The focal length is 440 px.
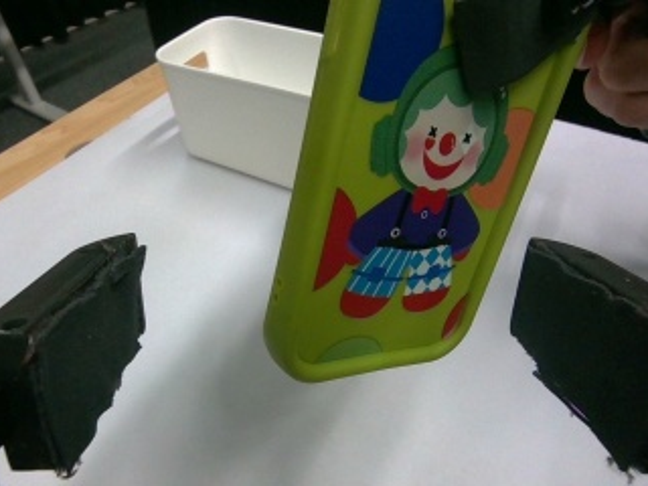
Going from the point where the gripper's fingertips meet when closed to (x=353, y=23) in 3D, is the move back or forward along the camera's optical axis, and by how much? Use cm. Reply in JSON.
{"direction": "back", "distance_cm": 2.4}

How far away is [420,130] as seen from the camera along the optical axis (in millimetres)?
110

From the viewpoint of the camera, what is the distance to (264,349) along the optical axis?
0.882ft

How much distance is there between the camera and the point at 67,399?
0.199 feet

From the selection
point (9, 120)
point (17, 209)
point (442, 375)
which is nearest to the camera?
point (442, 375)

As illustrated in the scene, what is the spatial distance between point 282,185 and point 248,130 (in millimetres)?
54

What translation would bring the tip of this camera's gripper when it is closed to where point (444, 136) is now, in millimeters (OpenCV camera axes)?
(30, -35, 1)

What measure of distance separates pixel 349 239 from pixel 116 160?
1.149 feet

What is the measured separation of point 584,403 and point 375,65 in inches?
2.92

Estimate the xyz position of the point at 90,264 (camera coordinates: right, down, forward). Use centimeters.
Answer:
(-4.1, 0.4, 7.3)

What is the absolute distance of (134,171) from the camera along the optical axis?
0.38 meters

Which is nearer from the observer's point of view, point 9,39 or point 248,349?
point 248,349

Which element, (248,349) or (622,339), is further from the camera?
(248,349)

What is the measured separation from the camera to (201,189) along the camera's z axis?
368 millimetres

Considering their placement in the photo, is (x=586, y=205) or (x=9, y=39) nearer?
(x=586, y=205)

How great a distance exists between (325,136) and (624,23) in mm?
139

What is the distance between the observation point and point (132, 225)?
1.103ft

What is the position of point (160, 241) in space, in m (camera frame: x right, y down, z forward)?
(-0.124, -0.001, 0.326)

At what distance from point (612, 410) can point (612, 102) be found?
6.26 inches

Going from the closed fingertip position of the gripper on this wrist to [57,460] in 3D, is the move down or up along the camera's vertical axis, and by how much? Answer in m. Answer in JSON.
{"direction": "down", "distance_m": 0.022}

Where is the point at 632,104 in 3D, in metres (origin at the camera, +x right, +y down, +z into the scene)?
(0.117, -0.053, 0.177)

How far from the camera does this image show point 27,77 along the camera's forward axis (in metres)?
1.50

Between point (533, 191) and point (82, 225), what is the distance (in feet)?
1.21

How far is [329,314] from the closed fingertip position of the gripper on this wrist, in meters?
0.01

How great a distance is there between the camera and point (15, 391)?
5.5 cm

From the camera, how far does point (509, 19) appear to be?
10.0cm

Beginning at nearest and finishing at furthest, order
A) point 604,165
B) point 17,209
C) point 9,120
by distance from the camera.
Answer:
point 17,209
point 604,165
point 9,120
